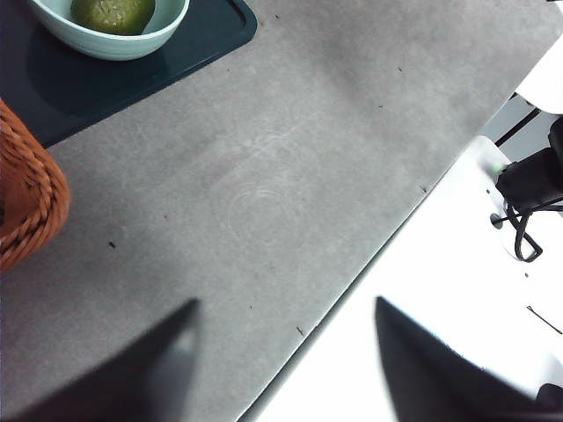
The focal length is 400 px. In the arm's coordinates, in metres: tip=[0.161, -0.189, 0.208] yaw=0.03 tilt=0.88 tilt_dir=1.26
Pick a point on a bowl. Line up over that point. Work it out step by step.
Bowl: at (97, 44)
Going straight down, the gripper lands at: (189, 363)
Gap right in the picture: about -0.098 m
Gap up in the picture: about 0.213 m
Picture right, in the arm's axes = (cos(yaw), sin(yaw)) = (cos(0.03), sin(0.03)) = (1.000, 0.030)
Picture up, in the arm's axes = (-sin(yaw), cos(yaw)) = (-0.030, 1.000)
Move = gap right * picture right + gap up * picture up = -0.098 * (1.000, 0.030) + 0.213 * (-0.030, 1.000) = (-0.104, 0.210) m
Goal = tip + move = (0.161, -0.189) + (-0.104, 0.210) = (0.057, 0.021) m
Length of the move = sqrt((-0.104)^2 + 0.210^2) = 0.234 m
Already lined up (within 0.02 m)? 0.234 >= 0.02, so no
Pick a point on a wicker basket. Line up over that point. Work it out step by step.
Wicker basket: at (33, 186)
Going straight down, the gripper lands at: (189, 363)
Gap right in the picture: about -0.107 m
Gap up in the picture: about 0.084 m
Picture right, in the arm's axes = (cos(yaw), sin(yaw)) = (cos(0.03), sin(0.03)) = (1.000, 0.030)
Picture up, in the arm's axes = (-sin(yaw), cos(yaw)) = (-0.030, 1.000)
Move = gap right * picture right + gap up * picture up = -0.107 * (1.000, 0.030) + 0.084 * (-0.030, 1.000) = (-0.110, 0.081) m
Goal = tip + move = (0.161, -0.189) + (-0.110, 0.081) = (0.051, -0.108) m
Length of the move = sqrt((-0.110)^2 + 0.081^2) = 0.137 m
Already lined up (within 0.02 m)? 0.137 >= 0.02, so no
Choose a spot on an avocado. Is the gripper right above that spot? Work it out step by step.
Avocado: at (110, 17)
Going straight down, the gripper lands at: (189, 363)
Gap right in the picture: about -0.095 m
Gap up in the picture: about 0.243 m
Picture right, in the arm's axes = (cos(yaw), sin(yaw)) = (cos(0.03), sin(0.03)) = (1.000, 0.030)
Picture up, in the arm's axes = (-sin(yaw), cos(yaw)) = (-0.030, 1.000)
Move = gap right * picture right + gap up * picture up = -0.095 * (1.000, 0.030) + 0.243 * (-0.030, 1.000) = (-0.102, 0.240) m
Goal = tip + move = (0.161, -0.189) + (-0.102, 0.240) = (0.059, 0.051) m
Length of the move = sqrt((-0.102)^2 + 0.240^2) = 0.261 m
Lined up (within 0.02 m)? 0.261 >= 0.02, so no
